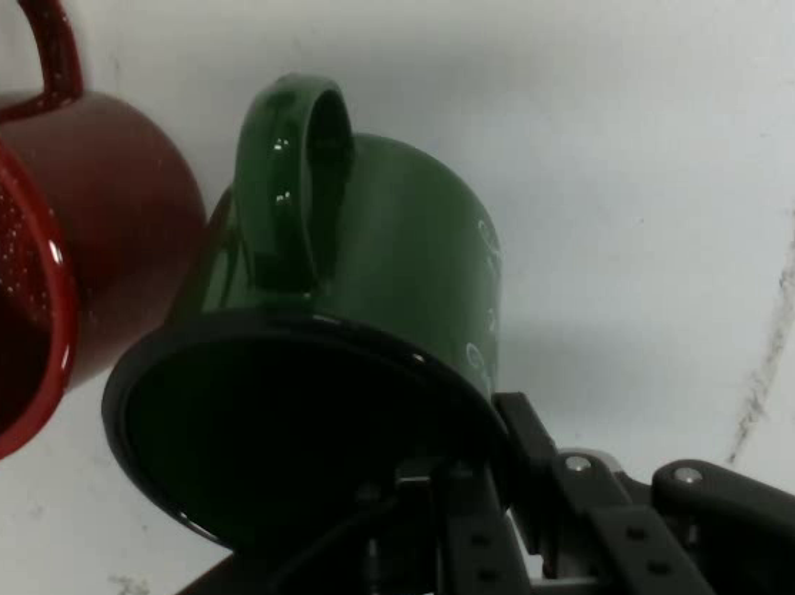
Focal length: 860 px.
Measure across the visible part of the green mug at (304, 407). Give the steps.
Physical size: about 10.4 cm
Endpoints: (233, 546), (433, 160)
Apparent size = sqrt((433 - 233)^2 + (546 - 160)^2) = 435 px
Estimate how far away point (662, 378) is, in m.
0.249
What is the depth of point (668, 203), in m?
0.234
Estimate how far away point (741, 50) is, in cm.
21.9
